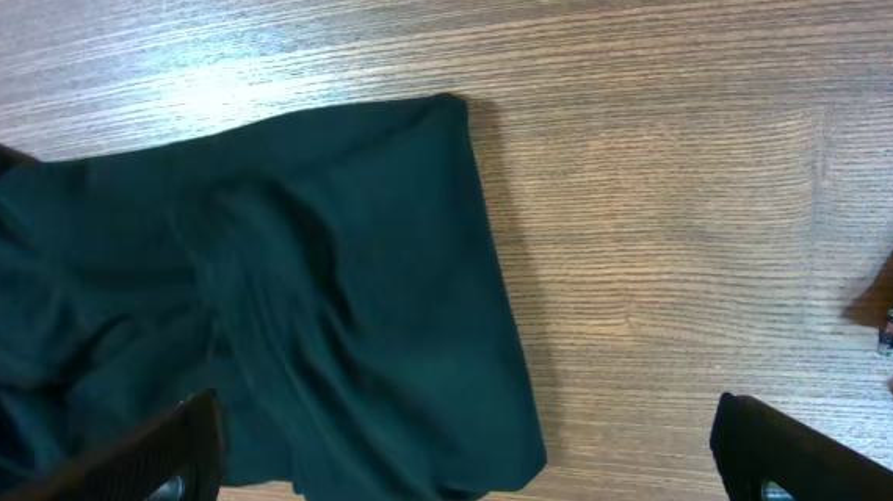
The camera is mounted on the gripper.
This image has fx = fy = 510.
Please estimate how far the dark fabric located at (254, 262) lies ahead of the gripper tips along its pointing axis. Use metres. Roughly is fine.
Looks like 0.16m.
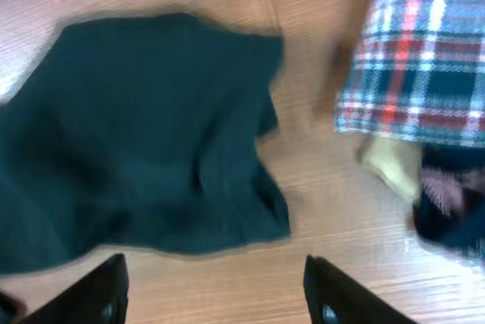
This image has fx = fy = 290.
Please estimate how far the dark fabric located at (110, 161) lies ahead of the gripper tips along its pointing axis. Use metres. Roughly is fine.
Looks like 0.13m.
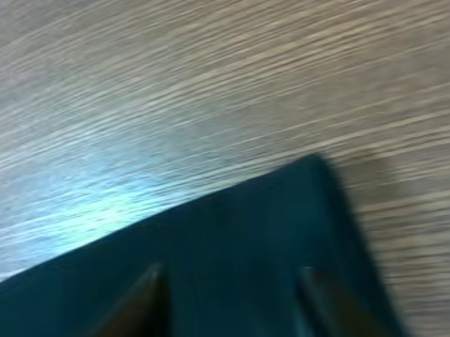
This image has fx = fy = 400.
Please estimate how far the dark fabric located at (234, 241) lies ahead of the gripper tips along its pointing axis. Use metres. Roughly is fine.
Looks like 0.05m.
